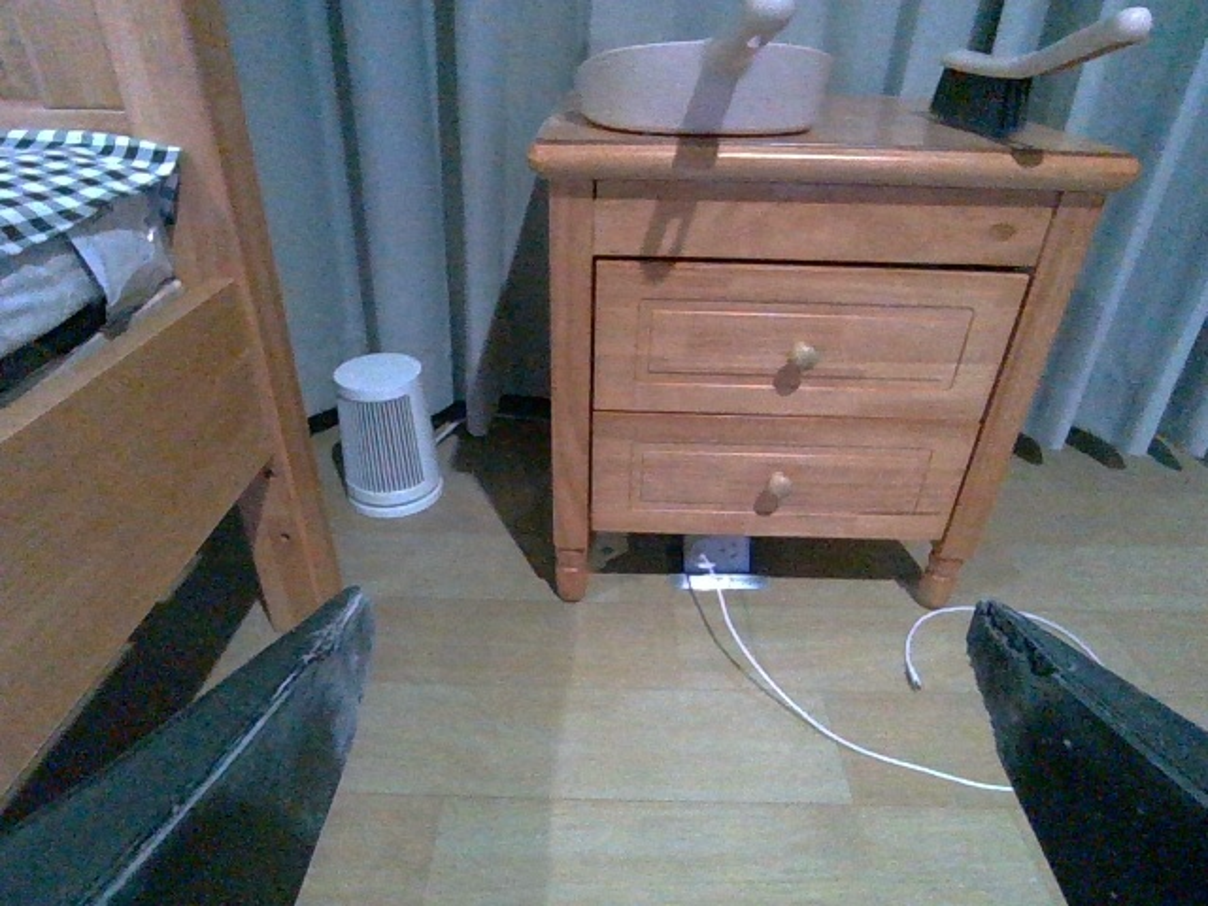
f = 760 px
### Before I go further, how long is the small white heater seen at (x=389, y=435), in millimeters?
209 millimeters

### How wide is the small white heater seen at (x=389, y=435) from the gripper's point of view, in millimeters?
115 millimeters

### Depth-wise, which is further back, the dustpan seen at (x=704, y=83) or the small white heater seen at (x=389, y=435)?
the small white heater

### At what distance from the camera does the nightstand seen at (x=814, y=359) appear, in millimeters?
682 millimeters

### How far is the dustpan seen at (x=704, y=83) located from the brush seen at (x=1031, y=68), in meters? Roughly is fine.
0.26 meters

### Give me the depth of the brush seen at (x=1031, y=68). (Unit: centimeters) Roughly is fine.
59 centimeters

